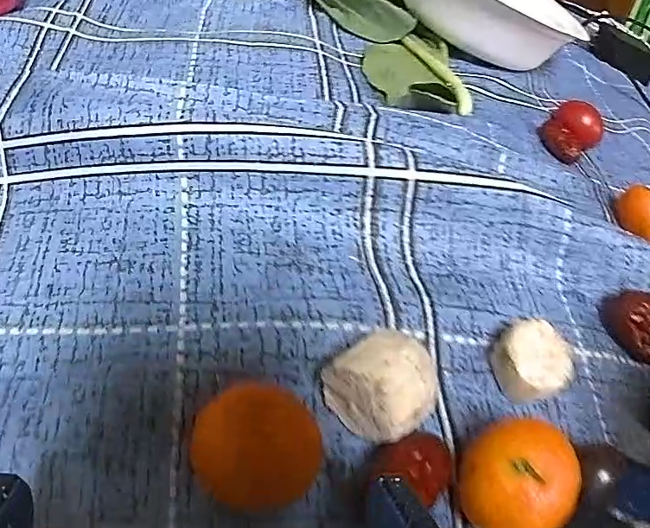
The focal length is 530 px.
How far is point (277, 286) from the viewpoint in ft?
0.590

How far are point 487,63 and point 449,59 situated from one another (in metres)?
0.033

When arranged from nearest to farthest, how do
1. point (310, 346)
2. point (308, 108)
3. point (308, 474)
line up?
point (308, 474)
point (310, 346)
point (308, 108)

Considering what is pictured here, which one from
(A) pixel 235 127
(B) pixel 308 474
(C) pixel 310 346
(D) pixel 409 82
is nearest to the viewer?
(B) pixel 308 474

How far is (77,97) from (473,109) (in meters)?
0.211

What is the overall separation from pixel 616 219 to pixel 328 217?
0.174m

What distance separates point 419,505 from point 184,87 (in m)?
0.185

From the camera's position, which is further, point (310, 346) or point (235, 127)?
point (235, 127)

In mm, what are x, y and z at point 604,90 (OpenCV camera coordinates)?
(242, -150, 388)

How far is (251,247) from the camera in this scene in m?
0.190

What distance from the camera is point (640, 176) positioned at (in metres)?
0.306

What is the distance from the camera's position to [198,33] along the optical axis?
0.284m

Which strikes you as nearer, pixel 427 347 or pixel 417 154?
pixel 427 347

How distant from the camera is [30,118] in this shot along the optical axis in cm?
17.9

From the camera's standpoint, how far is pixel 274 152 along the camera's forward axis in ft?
0.624

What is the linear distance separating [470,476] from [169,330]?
99 mm

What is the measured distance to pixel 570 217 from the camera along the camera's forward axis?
0.679 ft

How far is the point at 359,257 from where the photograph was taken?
7.81 inches

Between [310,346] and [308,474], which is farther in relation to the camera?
[310,346]

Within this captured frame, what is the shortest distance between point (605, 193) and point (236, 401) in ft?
0.833

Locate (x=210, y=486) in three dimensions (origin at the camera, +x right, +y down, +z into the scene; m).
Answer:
(-0.026, 0.054, 0.118)

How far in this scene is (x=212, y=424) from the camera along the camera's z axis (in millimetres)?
122

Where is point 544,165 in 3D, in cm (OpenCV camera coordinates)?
(12.0, -5.5, 26.7)
